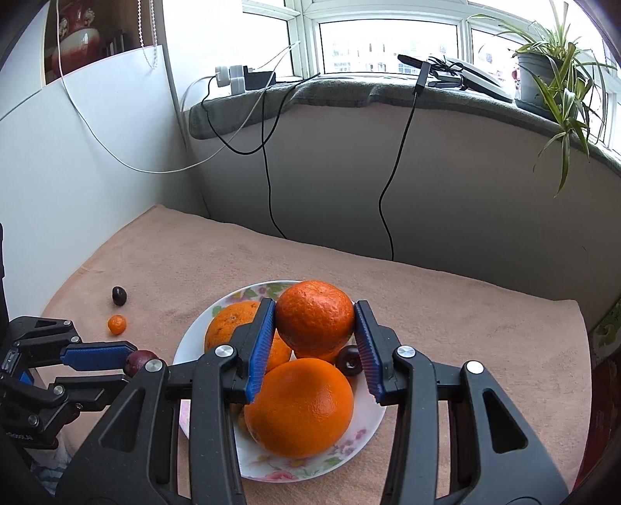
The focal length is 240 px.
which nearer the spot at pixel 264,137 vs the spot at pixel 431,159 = spot at pixel 431,159
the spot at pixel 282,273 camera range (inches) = 10.9
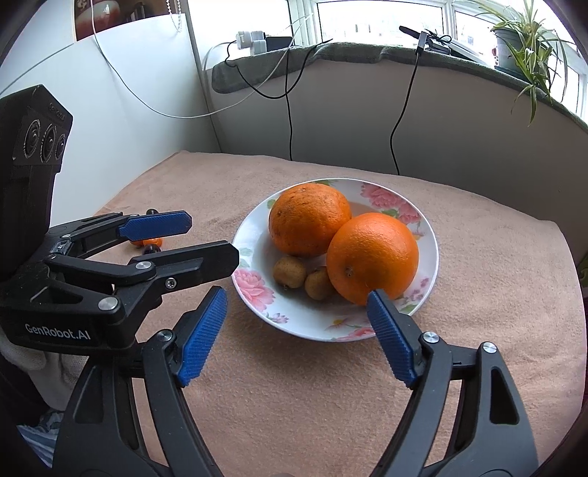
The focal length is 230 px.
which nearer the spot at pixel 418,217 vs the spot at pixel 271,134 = spot at pixel 418,217
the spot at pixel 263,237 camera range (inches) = 8.4
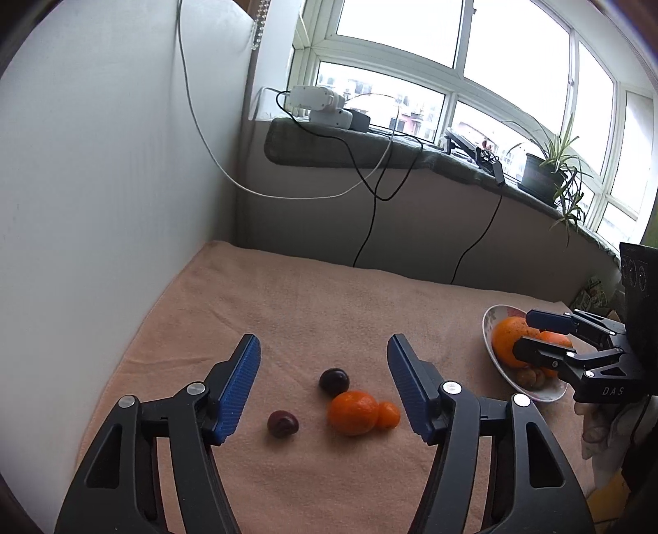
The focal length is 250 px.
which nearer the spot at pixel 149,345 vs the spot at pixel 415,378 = spot at pixel 415,378
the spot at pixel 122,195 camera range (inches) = 6.0
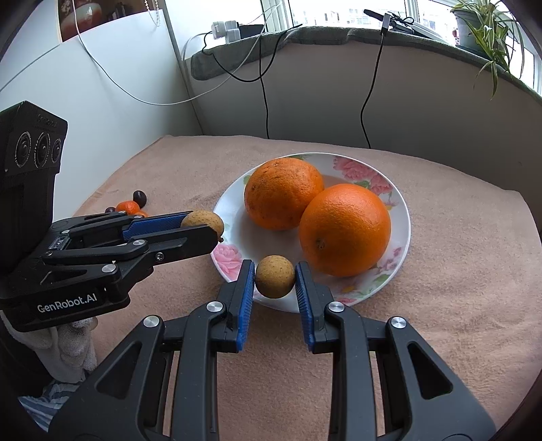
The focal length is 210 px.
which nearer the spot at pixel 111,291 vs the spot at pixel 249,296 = spot at pixel 111,291
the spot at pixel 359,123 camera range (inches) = 14.6
